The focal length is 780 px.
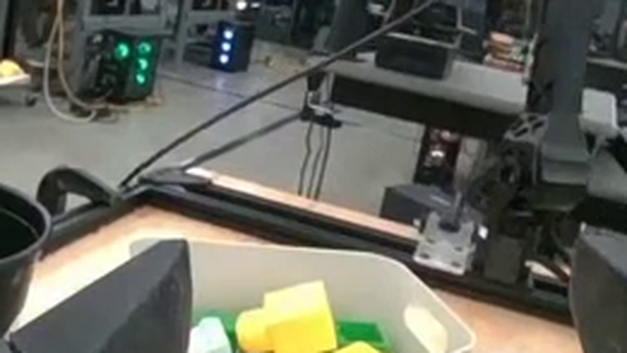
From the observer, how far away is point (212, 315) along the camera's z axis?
540 millimetres

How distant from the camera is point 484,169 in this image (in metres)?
0.766

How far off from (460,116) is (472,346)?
0.753 metres

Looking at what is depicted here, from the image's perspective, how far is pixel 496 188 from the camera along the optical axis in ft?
2.462

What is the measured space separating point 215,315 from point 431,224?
1.153ft

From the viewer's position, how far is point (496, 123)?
3.797ft

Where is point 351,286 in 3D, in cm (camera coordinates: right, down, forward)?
(2.7, 7.9, 56.7)

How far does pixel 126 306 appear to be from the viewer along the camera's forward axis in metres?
0.083

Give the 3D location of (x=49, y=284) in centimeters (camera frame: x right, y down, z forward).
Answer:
(-20.5, 8.3, 60.7)

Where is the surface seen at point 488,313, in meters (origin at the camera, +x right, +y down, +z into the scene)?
(0.163, 0.127, 0.737)

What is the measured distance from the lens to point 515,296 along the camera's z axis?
75.6 centimetres

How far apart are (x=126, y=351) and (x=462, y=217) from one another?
2.445 feet

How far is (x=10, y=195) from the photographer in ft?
1.436

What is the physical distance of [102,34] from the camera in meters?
4.656

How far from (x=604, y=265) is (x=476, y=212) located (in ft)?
2.283

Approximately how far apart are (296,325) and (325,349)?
0.081 feet

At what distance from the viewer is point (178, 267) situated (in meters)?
0.096
